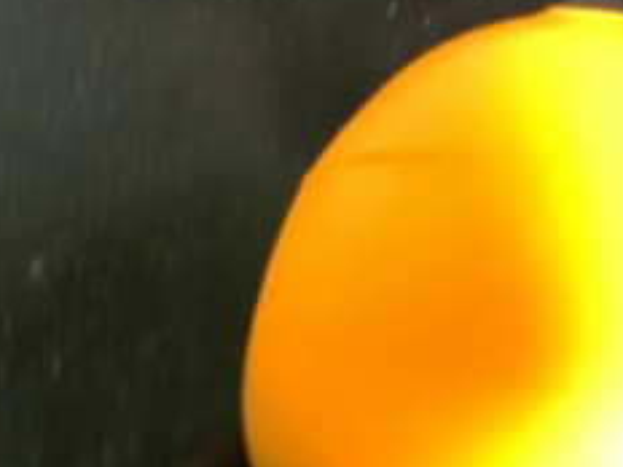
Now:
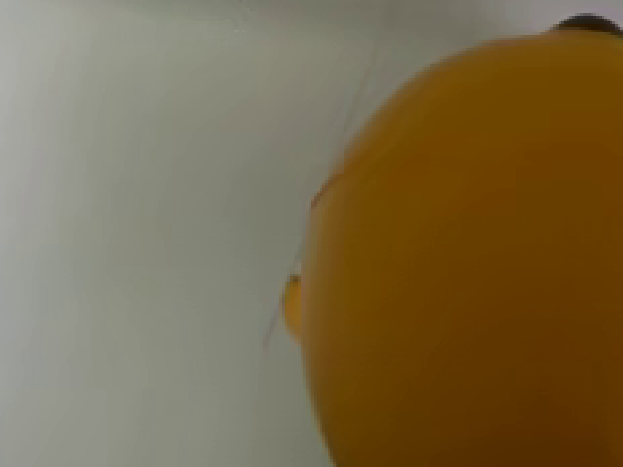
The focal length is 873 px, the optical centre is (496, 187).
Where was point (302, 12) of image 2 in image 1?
out of view
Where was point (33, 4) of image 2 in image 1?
out of view
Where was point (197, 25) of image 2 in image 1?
out of view
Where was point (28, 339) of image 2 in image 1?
out of view
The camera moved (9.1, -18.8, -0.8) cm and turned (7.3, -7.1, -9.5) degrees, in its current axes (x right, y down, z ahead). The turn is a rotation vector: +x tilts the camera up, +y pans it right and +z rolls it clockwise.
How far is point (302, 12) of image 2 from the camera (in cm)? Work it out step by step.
Same point in image 1: out of view, so can't triangulate
Depth ≈ 24.5 cm
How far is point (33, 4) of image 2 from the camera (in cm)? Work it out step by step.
Same point in image 1: out of view, so can't triangulate
Depth ≈ 26.2 cm
